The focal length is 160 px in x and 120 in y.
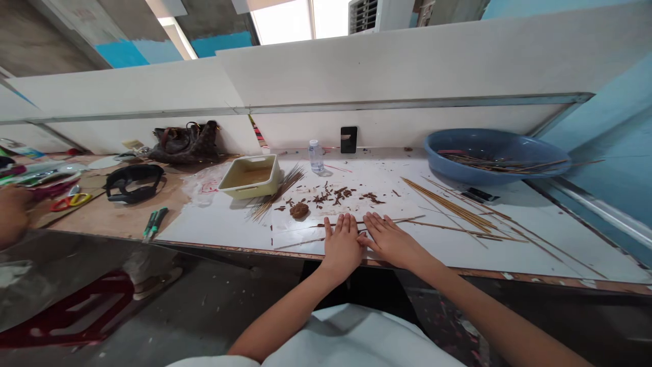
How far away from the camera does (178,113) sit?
0.741 metres

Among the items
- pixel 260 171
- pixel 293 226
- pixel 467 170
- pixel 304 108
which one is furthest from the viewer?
pixel 260 171

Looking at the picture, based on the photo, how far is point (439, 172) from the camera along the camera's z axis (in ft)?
2.081

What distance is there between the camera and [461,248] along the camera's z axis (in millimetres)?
396

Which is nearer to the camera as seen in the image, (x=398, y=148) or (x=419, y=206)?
(x=419, y=206)

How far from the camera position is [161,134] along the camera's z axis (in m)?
0.852

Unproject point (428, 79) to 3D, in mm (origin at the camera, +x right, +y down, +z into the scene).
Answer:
(375, -486, 554)

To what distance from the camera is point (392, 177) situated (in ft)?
2.080

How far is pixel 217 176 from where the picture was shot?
63.7 centimetres

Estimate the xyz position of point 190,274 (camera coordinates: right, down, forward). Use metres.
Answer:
(-1.053, 0.964, 1.256)

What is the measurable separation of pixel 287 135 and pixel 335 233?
71.0cm

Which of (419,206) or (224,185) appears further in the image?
(224,185)

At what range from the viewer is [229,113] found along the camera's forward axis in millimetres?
702

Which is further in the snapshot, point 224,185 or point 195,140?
point 195,140

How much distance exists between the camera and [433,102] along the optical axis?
0.575 metres

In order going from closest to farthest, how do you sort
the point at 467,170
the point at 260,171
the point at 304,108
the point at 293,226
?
the point at 293,226, the point at 467,170, the point at 304,108, the point at 260,171

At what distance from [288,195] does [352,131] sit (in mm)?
489

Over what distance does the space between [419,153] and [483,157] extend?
23.9 centimetres

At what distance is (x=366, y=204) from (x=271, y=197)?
0.347m

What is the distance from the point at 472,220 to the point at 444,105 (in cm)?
53.9

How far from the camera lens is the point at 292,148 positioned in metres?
0.905

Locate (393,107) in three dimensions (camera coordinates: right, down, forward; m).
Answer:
(0.272, -0.386, 0.604)

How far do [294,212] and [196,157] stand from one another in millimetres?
668
